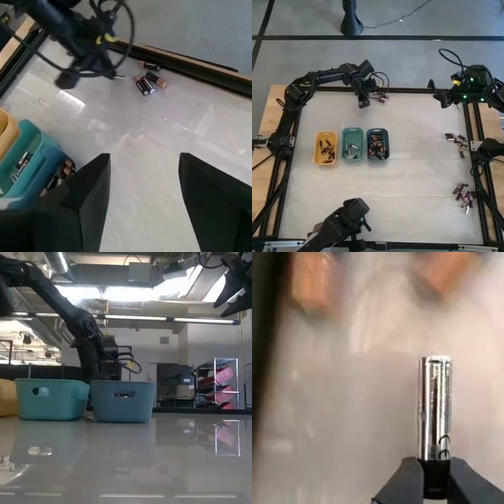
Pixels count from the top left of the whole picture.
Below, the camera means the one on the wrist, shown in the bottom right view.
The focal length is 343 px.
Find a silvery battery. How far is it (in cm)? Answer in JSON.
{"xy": [435, 404], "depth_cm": 10.5}
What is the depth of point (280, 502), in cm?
11.2
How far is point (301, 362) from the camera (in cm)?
10.9
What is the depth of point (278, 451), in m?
0.11
